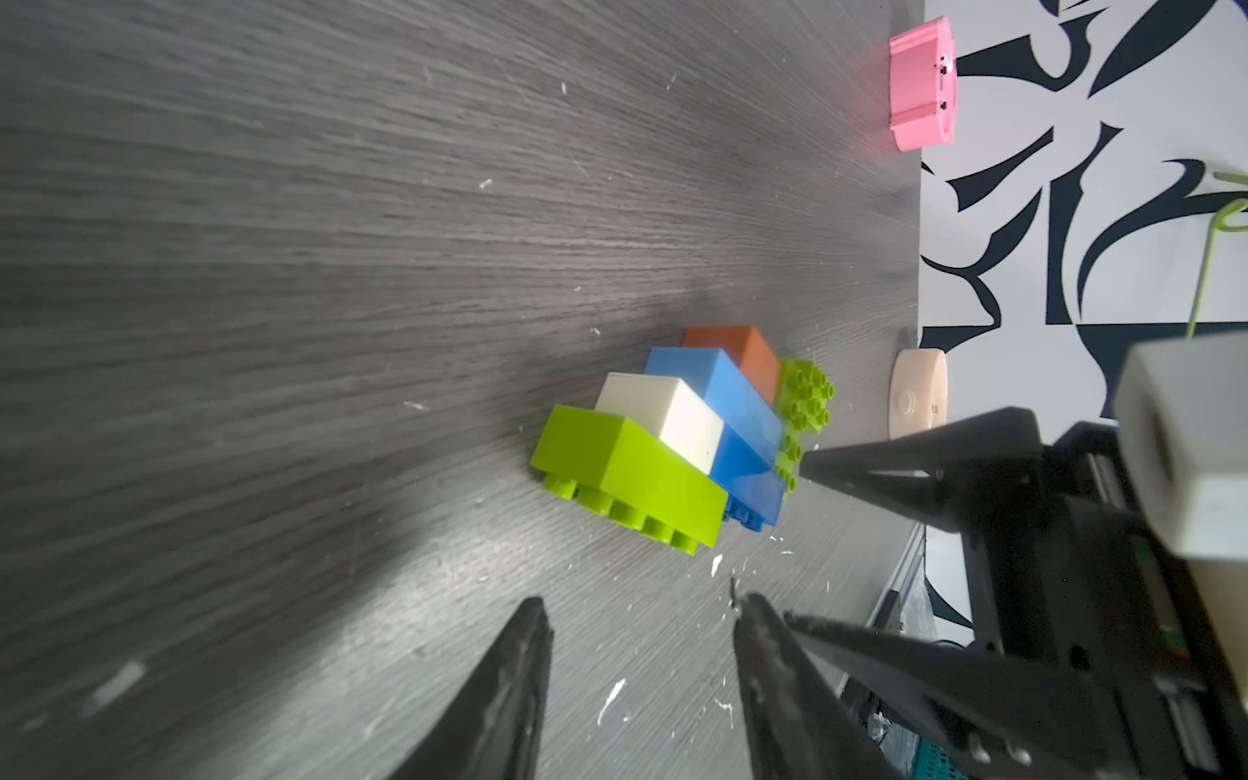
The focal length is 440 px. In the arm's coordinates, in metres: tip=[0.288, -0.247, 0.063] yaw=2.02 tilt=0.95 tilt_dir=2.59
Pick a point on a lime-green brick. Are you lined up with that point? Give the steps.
Lime-green brick: at (608, 467)
Spot straight below the gripper: (512, 561)
Offset right in the picture ~ 0.004 m
Offset up in the picture ~ 0.029 m
Picture right, in the arm's axes = (cos(yaw), sin(yaw)) = (cos(2.02), sin(2.02)) = (-0.434, 0.901)
Picture up, in the arm's axes = (-sin(yaw), cos(yaw)) = (-0.901, -0.434)
Move = offset right * picture right + offset up * picture up = 0.004 * (-0.434, 0.901) + 0.029 * (-0.901, -0.434) = (-0.028, -0.009) m
Target = tip + move = (0.288, -0.247) + (-0.028, -0.009) = (0.260, -0.256) m
Distance to move = sqrt((-0.028)**2 + (-0.009)**2) = 0.029 m
Lined up (within 0.02 m)? 0.029 >= 0.02, so no
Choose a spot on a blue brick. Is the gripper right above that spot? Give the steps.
Blue brick: at (708, 369)
Spot straight below the gripper: (512, 561)
Offset right in the picture ~ 0.048 m
Offset up in the picture ~ 0.051 m
Picture right, in the arm's axes = (cos(yaw), sin(yaw)) = (cos(2.02), sin(2.02)) = (-0.434, 0.901)
Picture up, in the arm's axes = (-sin(yaw), cos(yaw)) = (-0.901, -0.434)
Move = offset right * picture right + offset up * picture up = 0.048 * (-0.434, 0.901) + 0.051 * (-0.901, -0.434) = (-0.067, 0.021) m
Target = tip + move = (0.288, -0.247) + (-0.067, 0.021) = (0.221, -0.226) m
Distance to move = sqrt((-0.067)**2 + 0.021**2) = 0.070 m
Lined up (within 0.02 m)? 0.070 >= 0.02, so no
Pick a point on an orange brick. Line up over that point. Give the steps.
Orange brick: at (738, 339)
Spot straight below the gripper: (512, 561)
Offset right in the picture ~ 0.076 m
Offset up in the picture ~ 0.062 m
Picture right, in the arm's axes = (cos(yaw), sin(yaw)) = (cos(2.02), sin(2.02)) = (-0.434, 0.901)
Picture up, in the arm's axes = (-sin(yaw), cos(yaw)) = (-0.901, -0.434)
Move = offset right * picture right + offset up * picture up = 0.076 * (-0.434, 0.901) + 0.062 * (-0.901, -0.434) = (-0.089, 0.042) m
Target = tip + move = (0.288, -0.247) + (-0.089, 0.042) = (0.199, -0.205) m
Distance to move = sqrt((-0.089)**2 + 0.042**2) = 0.098 m
Already lined up (within 0.02 m)? 0.098 >= 0.02, so no
